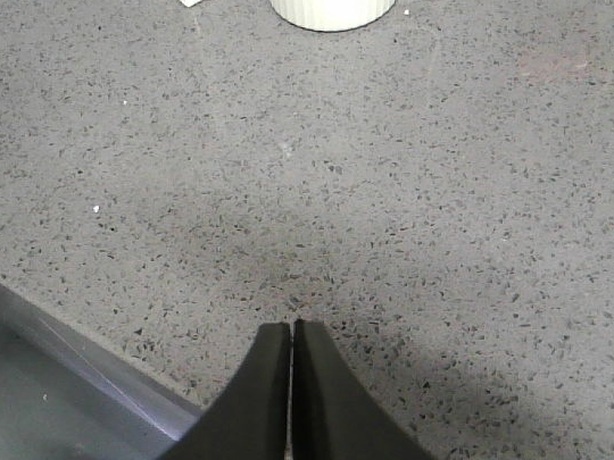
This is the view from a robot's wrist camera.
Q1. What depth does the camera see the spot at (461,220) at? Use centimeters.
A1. 24.3 cm

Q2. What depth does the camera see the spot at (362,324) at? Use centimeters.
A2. 21.9 cm

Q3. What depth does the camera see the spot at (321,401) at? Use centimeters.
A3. 8.2 cm

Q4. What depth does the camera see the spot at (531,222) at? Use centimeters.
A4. 24.1 cm

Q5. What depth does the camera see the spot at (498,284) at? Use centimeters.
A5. 22.6 cm

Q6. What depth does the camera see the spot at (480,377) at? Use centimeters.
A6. 20.5 cm

